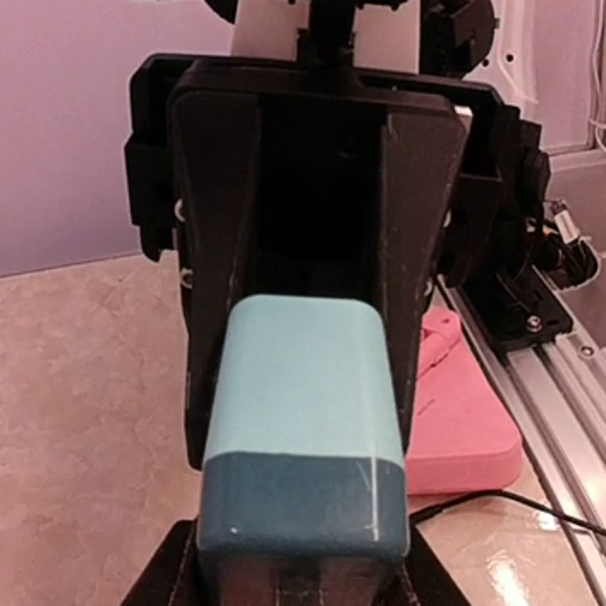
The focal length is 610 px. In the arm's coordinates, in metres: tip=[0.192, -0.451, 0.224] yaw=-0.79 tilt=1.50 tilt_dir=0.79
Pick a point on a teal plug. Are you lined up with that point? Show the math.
Teal plug: pixel (301, 421)
Spot straight below the gripper: (290, 541)
Error right in the picture ≈ 0.005 m
Error up in the picture ≈ -0.002 m
Picture right, in the arm's axes = (cos(yaw), sin(yaw)) = (cos(-0.79), sin(-0.79)) = (0.704, -0.710)
Picture up, in the arm's axes = (-sin(yaw), cos(yaw)) = (0.710, 0.704)
Move = error right * picture right + error up * picture up = 0.005 * (0.704, -0.710) + (-0.002) * (0.710, 0.704) = (0.002, -0.005) m
Target = tip + move = (0.192, -0.451) + (0.002, -0.005) = (0.194, -0.456) m
Length of the move = sqrt(0.002^2 + (-0.005)^2) = 0.005 m
Lined up (within 0.02 m)? 0.005 < 0.02, so yes
